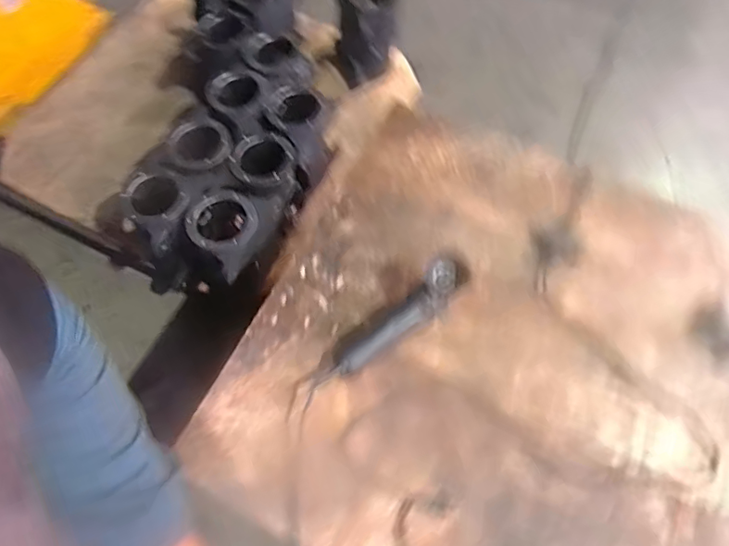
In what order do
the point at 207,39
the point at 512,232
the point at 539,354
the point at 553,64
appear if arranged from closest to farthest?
the point at 539,354 → the point at 512,232 → the point at 207,39 → the point at 553,64

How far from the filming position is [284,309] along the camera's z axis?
1036 millimetres

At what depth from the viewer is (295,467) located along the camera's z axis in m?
0.882

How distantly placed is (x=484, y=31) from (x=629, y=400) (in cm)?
163.0

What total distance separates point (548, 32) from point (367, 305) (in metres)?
1.717

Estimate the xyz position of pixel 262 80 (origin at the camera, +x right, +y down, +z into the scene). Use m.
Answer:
(-0.277, -0.523, 1.427)

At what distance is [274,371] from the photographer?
97.6 centimetres

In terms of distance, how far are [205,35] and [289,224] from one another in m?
0.618

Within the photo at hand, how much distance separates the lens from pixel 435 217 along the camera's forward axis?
1.140m

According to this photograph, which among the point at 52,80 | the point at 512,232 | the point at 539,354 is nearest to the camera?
the point at 539,354

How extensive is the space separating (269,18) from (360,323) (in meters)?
1.098

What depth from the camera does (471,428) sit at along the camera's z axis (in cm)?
94.1

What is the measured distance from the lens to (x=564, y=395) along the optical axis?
0.978m

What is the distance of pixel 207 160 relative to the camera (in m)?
1.293

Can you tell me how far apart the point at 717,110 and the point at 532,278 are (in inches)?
66.42

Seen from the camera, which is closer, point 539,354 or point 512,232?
point 539,354

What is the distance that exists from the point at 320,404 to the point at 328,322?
160 millimetres

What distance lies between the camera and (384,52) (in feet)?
6.052

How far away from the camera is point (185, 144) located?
1355 millimetres

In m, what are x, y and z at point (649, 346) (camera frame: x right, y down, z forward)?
(0.515, 0.134, 1.015)

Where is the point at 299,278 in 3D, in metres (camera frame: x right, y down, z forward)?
(-0.132, 0.010, 1.068)

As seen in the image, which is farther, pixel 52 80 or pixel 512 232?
pixel 52 80

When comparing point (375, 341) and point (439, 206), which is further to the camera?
point (439, 206)
